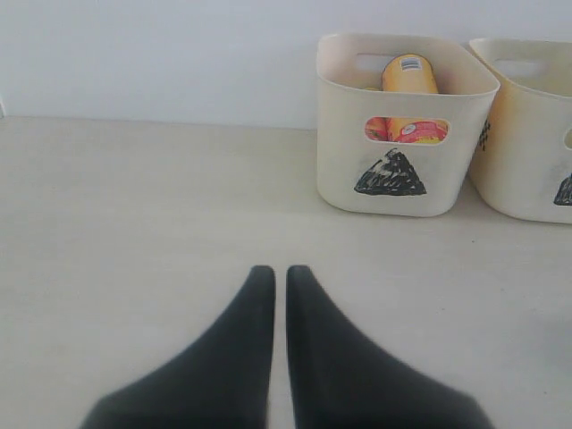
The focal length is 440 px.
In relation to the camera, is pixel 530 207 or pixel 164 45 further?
pixel 164 45

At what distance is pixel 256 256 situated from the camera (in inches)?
16.63

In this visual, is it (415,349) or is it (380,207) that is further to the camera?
(380,207)

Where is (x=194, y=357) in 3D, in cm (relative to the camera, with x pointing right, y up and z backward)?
(-1.4, -2.6, -7.0)

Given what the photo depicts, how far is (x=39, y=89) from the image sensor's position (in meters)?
0.67

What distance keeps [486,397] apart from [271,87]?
487 millimetres

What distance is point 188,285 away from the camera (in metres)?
0.39

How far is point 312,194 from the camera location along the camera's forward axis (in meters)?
0.52

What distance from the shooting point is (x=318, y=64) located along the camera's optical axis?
1.519ft

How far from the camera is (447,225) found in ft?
1.56

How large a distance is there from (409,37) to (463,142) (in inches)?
9.04

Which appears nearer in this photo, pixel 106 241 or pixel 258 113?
pixel 106 241

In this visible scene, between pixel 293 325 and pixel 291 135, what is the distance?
0.59m

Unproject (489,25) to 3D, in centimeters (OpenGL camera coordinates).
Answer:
(27.6, 22.8, -59.9)

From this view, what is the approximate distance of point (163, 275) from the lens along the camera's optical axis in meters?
0.40

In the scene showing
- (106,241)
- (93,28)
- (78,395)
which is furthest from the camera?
(93,28)

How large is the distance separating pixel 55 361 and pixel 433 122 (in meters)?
0.38

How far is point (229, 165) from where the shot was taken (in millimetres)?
578

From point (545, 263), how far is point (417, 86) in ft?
0.78

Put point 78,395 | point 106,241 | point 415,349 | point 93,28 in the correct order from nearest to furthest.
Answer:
point 78,395 → point 415,349 → point 106,241 → point 93,28

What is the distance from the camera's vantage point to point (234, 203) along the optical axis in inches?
19.74

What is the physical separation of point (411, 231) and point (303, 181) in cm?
14.7

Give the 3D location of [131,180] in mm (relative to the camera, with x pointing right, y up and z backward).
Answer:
(-186, 18, -539)
